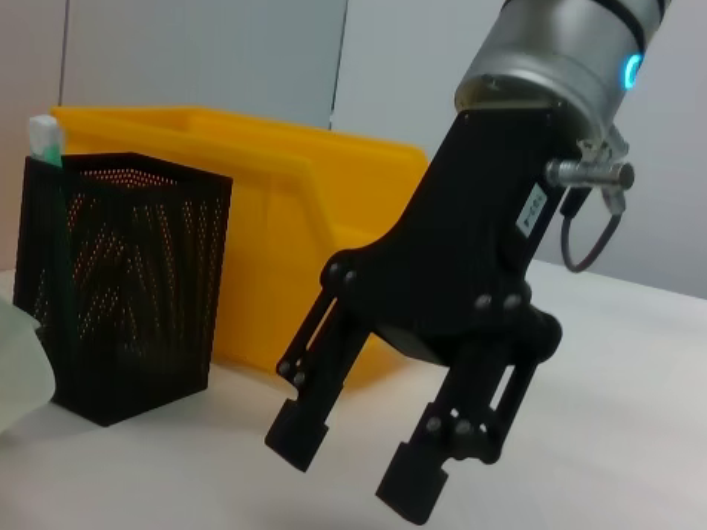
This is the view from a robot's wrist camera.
Calculate the distance from the pen holder located at 121,251 to the yellow bin located at 318,192. Measure in m. Answer in JSON.
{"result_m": 0.107}
Give your best guess for how wide the pen holder located at 121,251 is. Measure in m. Answer in JSON.
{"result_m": 0.097}
What distance is the yellow bin located at 318,192 from the camera at, in m? Answer in JSON.
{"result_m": 0.447}
